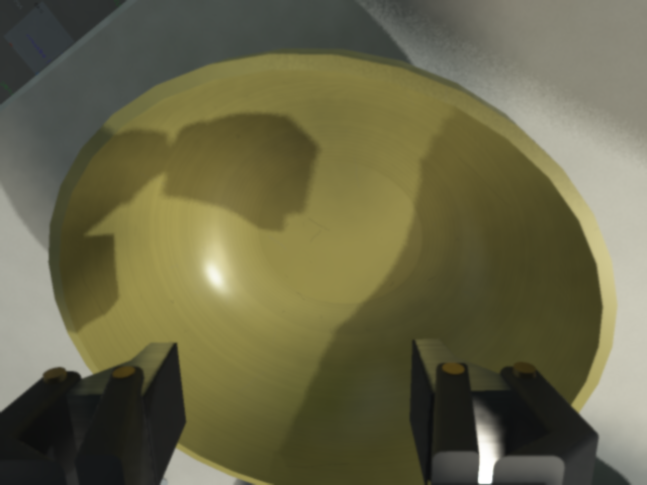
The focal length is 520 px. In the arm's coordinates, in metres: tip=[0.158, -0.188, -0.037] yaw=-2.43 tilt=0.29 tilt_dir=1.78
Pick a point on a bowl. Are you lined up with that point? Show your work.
Bowl: at (324, 256)
Going straight down, the gripper lands at: (328, 254)
Offset right in the image ≈ -0.001 m
Offset up in the image ≈ -0.002 m
Image right, in the arm's axes = (cos(yaw), sin(yaw)) = (cos(-2.43), sin(-2.43)) = (-0.757, -0.653)
Image up, in the arm's axes = (-sin(yaw), cos(yaw)) = (0.653, -0.757)
Move = offset right × image right + offset up × image up = -0.001 × (-0.757, -0.653) + (-0.002) × (0.653, -0.757) = (-0.001, 0.002) m
Target = tip + move = (0.158, -0.188) + (-0.001, 0.002) = (0.157, -0.186) m
Length of the move = √((-0.001)² + 0.002²) = 0.002 m
Lined up (within 0.02 m)? 0.002 < 0.02, so yes
